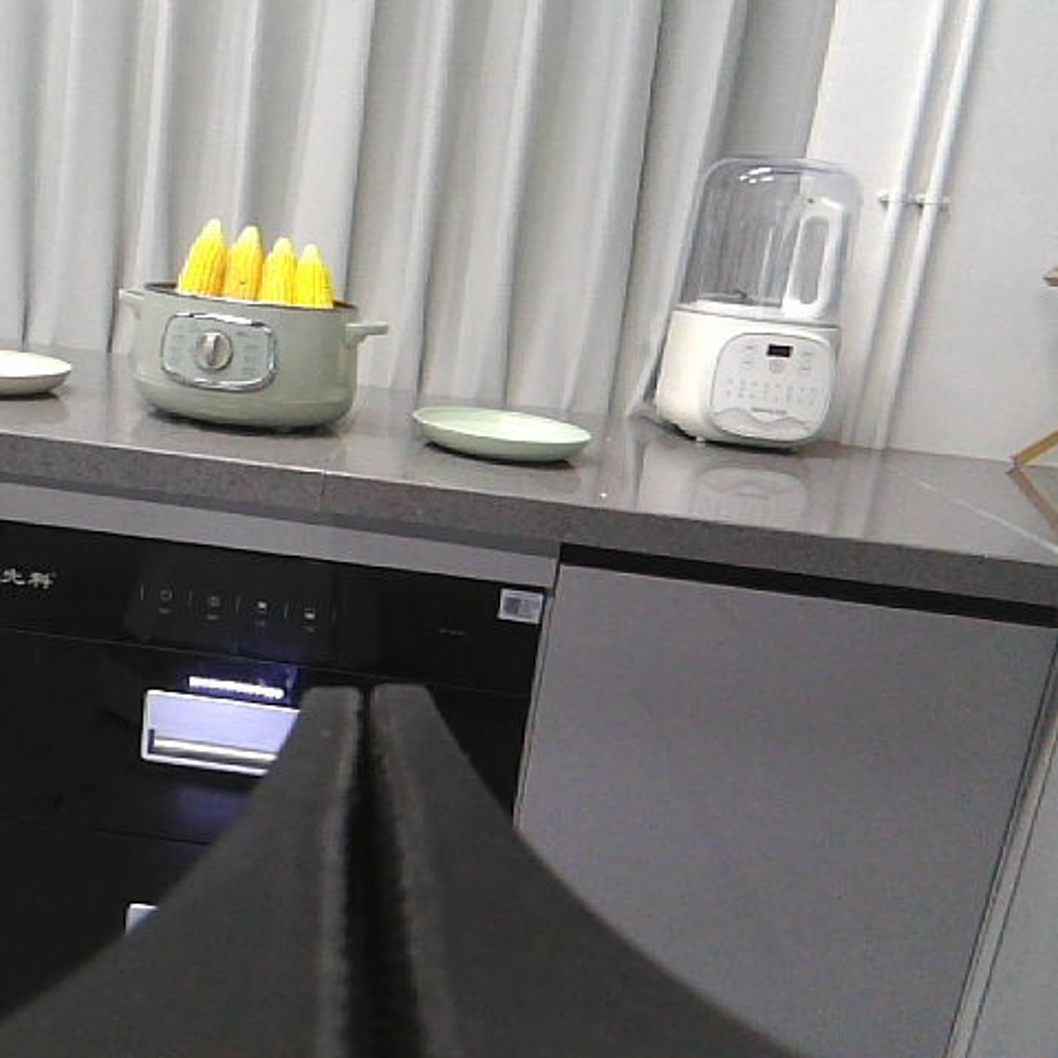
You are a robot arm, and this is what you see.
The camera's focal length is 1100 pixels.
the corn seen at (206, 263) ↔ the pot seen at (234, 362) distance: 7.6 inches
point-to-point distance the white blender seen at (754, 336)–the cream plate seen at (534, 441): 16.6 inches
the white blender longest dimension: 14.0 inches
